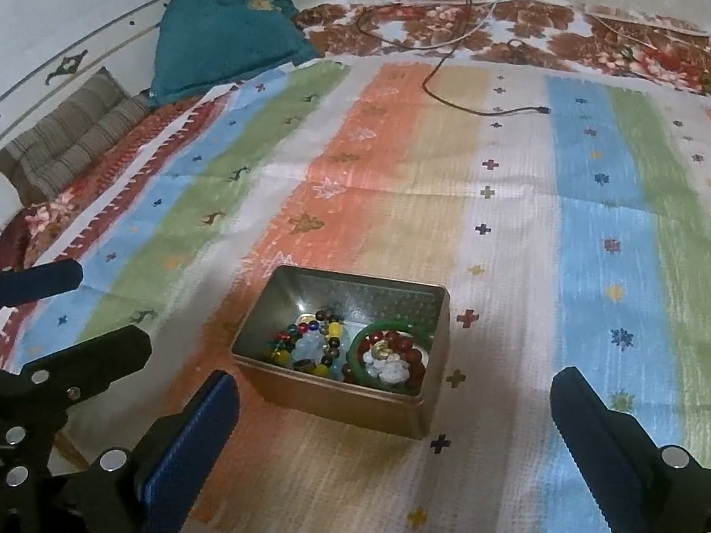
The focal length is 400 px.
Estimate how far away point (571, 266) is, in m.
0.360
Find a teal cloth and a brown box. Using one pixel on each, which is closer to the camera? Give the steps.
Teal cloth: pixel (218, 33), depth ≈ 78.6 cm
Brown box: pixel (295, 292), depth ≈ 33.0 cm
Depths: 33.0 < 78.6
Closer: brown box
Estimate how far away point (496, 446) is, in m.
0.255
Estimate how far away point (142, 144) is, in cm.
64.1
